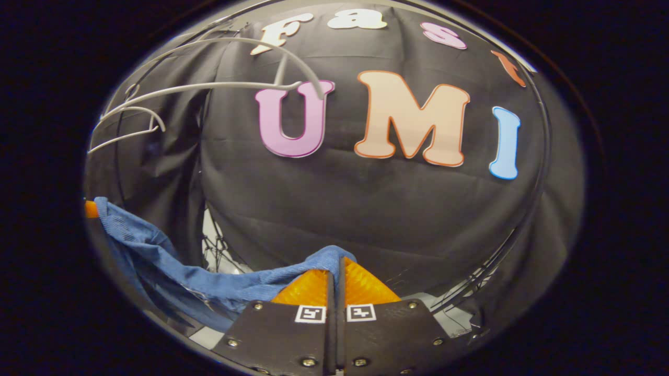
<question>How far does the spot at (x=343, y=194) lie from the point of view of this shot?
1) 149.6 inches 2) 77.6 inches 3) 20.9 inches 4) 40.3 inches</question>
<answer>3)</answer>
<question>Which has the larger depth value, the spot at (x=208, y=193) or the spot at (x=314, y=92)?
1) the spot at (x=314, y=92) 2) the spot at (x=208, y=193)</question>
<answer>2)</answer>
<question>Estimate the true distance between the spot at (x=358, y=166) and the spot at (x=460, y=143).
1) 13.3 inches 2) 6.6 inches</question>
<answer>1)</answer>
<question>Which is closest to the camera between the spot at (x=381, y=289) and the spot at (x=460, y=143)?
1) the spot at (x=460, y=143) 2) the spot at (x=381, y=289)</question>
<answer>2)</answer>
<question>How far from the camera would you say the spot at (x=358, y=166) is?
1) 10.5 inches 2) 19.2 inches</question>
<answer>2)</answer>
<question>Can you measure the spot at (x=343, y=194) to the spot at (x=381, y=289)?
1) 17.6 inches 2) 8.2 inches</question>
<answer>1)</answer>
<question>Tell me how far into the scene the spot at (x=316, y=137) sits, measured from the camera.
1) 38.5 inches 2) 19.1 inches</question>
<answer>2)</answer>
